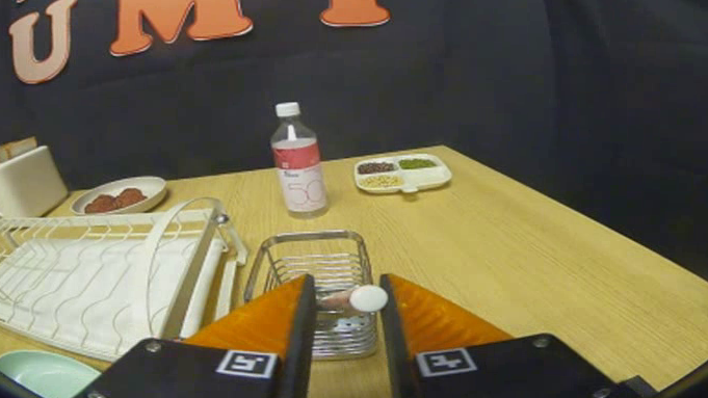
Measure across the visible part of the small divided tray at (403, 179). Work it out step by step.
True size ~ 15.9 cm
Edge pixels: (354, 179), (449, 169)
Size in pixels = sqrt((449 - 354)**2 + (179 - 169)**2) = 96 px
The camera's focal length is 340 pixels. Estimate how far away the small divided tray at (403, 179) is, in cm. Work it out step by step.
Depth = focal length * true size / size in pixels = 340 * 15.9 / 96 = 56.3 cm
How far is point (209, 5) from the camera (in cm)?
62.0
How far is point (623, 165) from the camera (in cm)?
63.8
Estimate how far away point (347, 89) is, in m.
0.729
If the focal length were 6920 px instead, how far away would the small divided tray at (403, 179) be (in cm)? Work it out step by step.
Depth = focal length * true size / size in pixels = 6920 * 15.9 / 96 = 1146.1 cm
